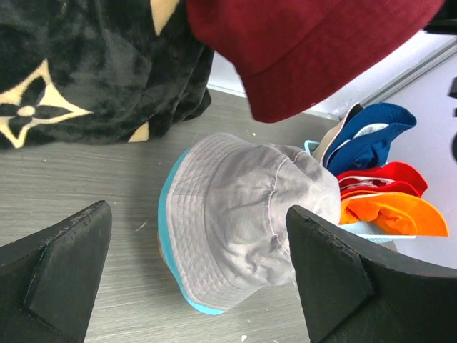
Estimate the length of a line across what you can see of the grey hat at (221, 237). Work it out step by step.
Actual size ≈ 21.2 cm
Edge pixels: (182, 290), (292, 146)
Size in the image = √((292 - 182)² + (290 - 146)²) = 181 px
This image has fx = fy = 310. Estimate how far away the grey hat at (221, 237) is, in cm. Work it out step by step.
Distance = focal length · actual size / size in the image = 310 · 21.2 / 181 = 36.3 cm
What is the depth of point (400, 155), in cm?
82.8
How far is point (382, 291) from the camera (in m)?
0.070
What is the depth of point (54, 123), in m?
0.427
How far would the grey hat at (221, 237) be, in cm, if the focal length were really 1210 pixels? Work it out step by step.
Distance = focal length · actual size / size in the image = 1210 · 21.2 / 181 = 141.7 cm
